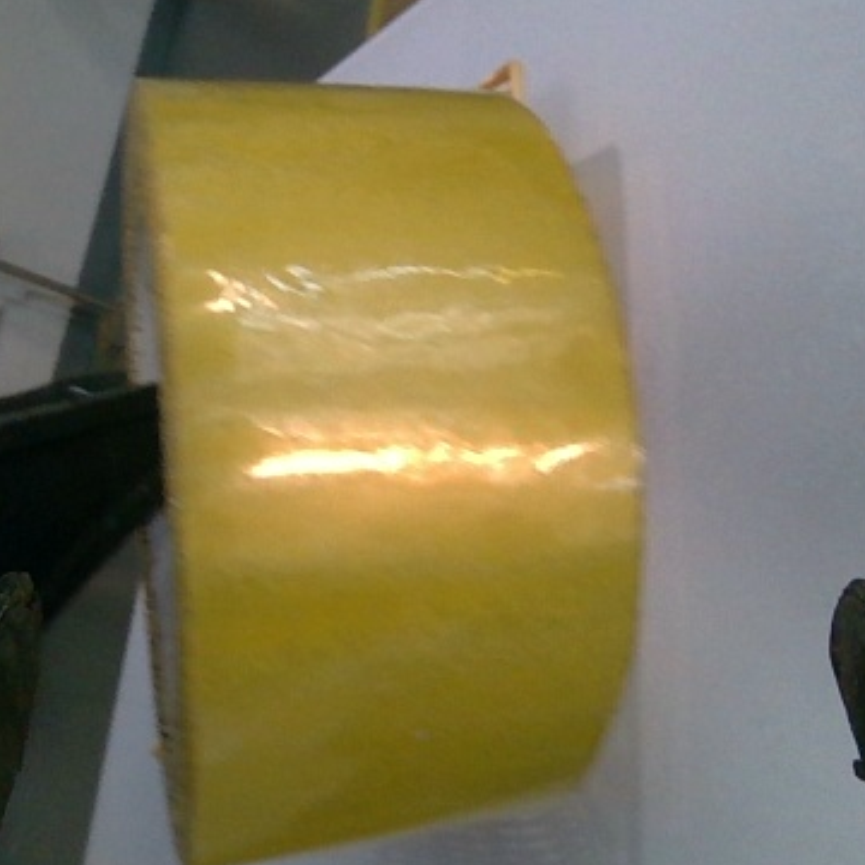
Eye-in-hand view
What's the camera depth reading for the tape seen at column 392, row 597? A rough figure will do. 4 inches
